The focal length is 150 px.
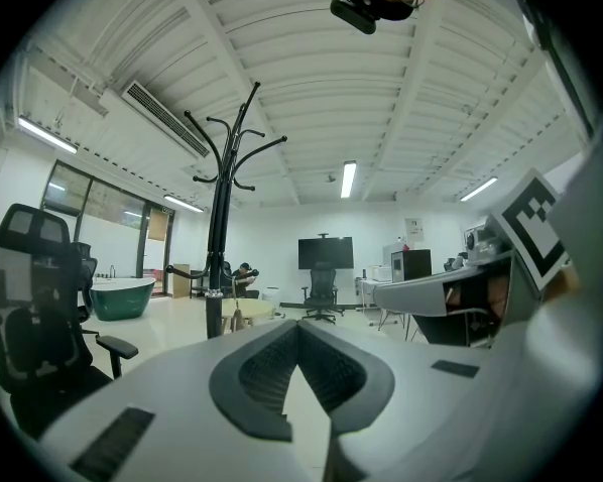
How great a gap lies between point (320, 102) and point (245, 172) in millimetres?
2388

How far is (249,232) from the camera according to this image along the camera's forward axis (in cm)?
507.4

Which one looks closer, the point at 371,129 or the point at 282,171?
the point at 371,129

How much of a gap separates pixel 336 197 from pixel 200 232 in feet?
17.67

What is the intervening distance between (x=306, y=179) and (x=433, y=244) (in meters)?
4.27

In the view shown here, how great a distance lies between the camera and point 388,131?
210.6 centimetres

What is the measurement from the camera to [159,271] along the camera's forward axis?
13.492 feet

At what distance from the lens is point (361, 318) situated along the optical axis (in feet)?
10.69

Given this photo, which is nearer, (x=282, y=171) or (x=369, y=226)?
(x=282, y=171)

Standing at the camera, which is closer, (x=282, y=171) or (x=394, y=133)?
(x=394, y=133)

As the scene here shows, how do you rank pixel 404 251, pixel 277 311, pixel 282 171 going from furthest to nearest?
1. pixel 277 311
2. pixel 282 171
3. pixel 404 251

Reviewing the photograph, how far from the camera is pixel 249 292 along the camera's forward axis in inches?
143.24

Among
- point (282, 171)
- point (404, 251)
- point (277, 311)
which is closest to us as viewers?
point (404, 251)

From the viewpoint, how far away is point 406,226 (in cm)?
409.8

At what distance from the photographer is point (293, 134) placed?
2.36 m

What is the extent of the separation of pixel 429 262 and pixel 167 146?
4.50m

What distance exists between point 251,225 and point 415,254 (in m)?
4.72

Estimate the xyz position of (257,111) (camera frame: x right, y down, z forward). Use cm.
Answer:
(-59.1, -178.2, 166.5)

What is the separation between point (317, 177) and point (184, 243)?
523.7 centimetres

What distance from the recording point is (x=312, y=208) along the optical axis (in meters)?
4.84

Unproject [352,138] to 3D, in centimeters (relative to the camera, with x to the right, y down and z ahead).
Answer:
(94.8, -188.7, 243.2)

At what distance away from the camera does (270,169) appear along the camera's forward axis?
337.9 centimetres

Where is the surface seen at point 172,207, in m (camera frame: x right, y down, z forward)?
(-4.722, -1.245, 4.522)
